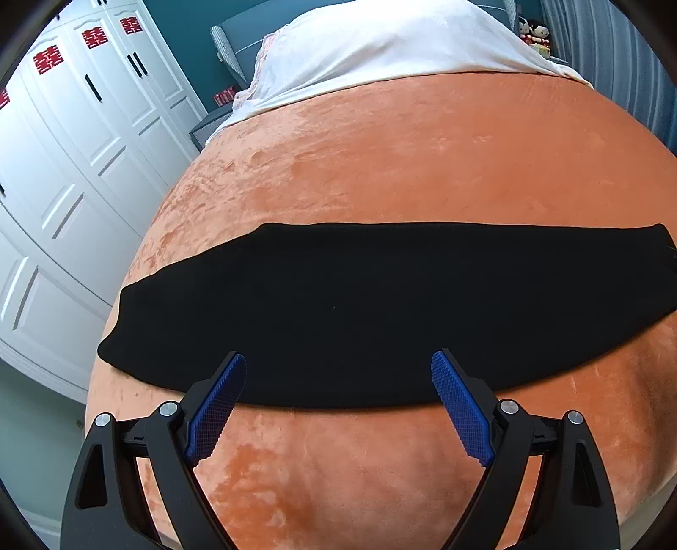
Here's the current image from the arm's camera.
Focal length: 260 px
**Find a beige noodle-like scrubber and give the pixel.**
I can't tell, because I don't see any beige noodle-like scrubber.

**Which is nearer to us in this shot, the pants at [381, 313] or the spot at pixel [445, 356]? Tell me briefly.**
the spot at pixel [445, 356]

**Point to a bed.**
[423, 161]

